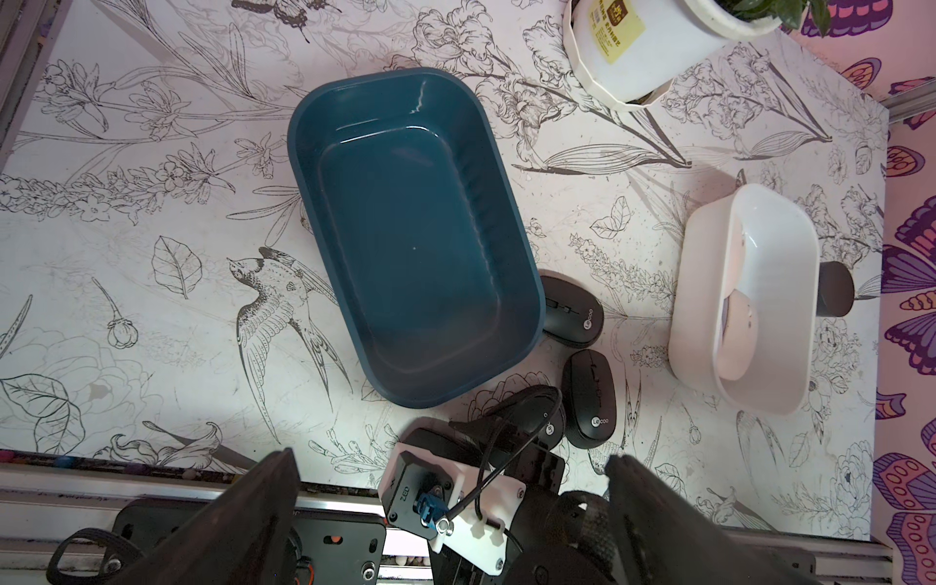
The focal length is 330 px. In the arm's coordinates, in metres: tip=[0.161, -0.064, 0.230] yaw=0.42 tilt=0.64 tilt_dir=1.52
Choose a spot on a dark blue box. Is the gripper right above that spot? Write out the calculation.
Dark blue box: at (415, 239)
Where the gripper would land: (379, 369)
Gap right in the picture ≈ 0.034 m
Gap up in the picture ≈ 0.114 m
Picture right, in the arm's axes = (cos(yaw), sin(yaw)) = (cos(0.42), sin(0.42)) = (0.913, 0.408)
Picture up, in the arm's axes = (-sin(yaw), cos(yaw)) = (-0.408, 0.913)
Move = gap right × picture right + gap up × picture up = 0.034 × (0.913, 0.408) + 0.114 × (-0.408, 0.913) = (-0.015, 0.118) m
Goal = tip + move = (0.161, -0.064) + (-0.015, 0.118) = (0.146, 0.054) m
Length of the move = √((-0.015)² + 0.118²) = 0.119 m
Lined up (within 0.02 m)? 0.119 ≥ 0.02, so no
